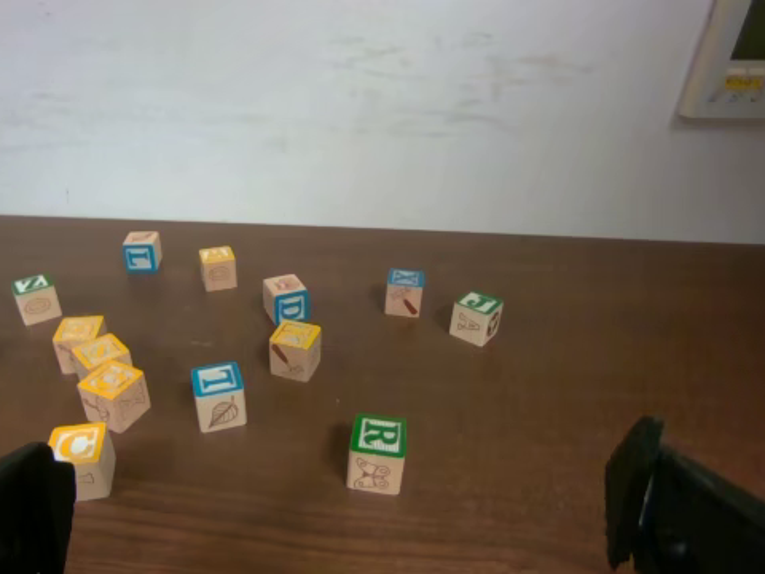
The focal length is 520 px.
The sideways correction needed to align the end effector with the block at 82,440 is 5.1 in to the left.
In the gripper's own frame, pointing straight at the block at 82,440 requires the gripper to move down.
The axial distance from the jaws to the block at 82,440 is 6.0 in.
